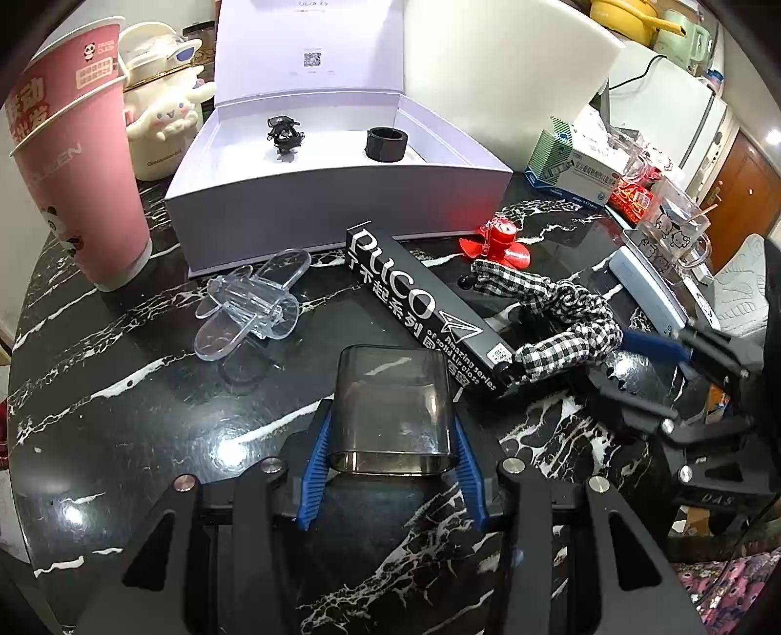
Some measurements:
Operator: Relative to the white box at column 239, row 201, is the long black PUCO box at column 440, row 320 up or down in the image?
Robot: down
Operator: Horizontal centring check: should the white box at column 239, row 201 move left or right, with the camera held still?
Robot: right
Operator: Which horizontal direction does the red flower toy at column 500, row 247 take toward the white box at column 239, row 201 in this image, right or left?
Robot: left
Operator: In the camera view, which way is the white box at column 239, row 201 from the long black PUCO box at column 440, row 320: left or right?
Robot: left
